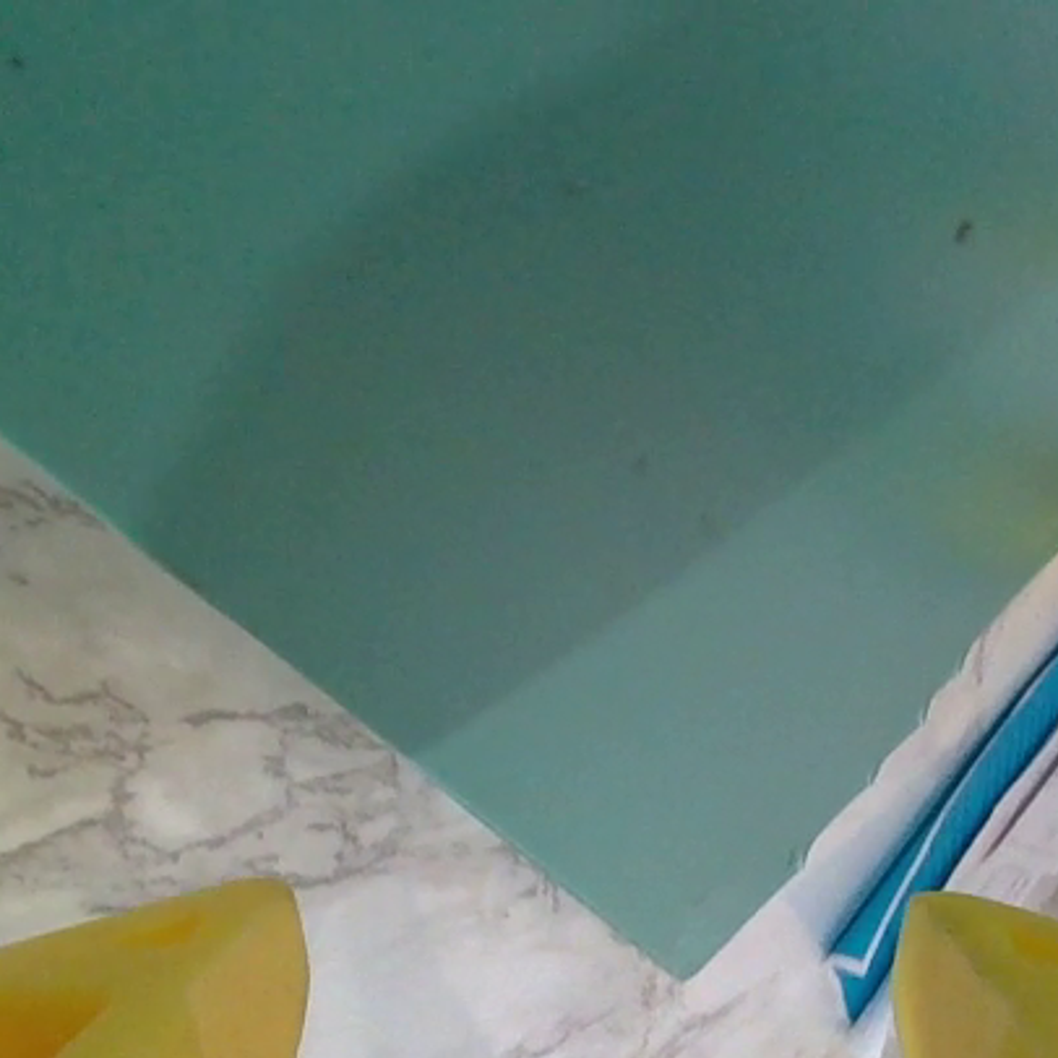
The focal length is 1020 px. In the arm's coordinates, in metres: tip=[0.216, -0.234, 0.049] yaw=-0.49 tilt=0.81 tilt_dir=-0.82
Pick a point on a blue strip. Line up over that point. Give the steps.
Blue strip: at (988, 785)
Where the gripper would land: (368, 717)
Error right in the image: about 0.213 m
Error up in the image: about -0.193 m
Image right, in the arm's axes = (cos(yaw), sin(yaw)) = (cos(-0.49), sin(-0.49)) = (0.882, -0.471)
Image up, in the arm's axes = (-sin(yaw), cos(yaw)) = (0.471, 0.882)
Move = error right * image right + error up * image up = 0.213 * (0.882, -0.471) + (-0.193) * (0.471, 0.882) = (0.097, -0.271) m
Goal = tip + move = (0.216, -0.234) + (0.097, -0.271) = (0.313, -0.505) m
Distance to move = sqrt(0.097^2 + (-0.271)^2) = 0.288 m
Lined up to begin with (within 0.02 m)? 0.288 >= 0.02, so no
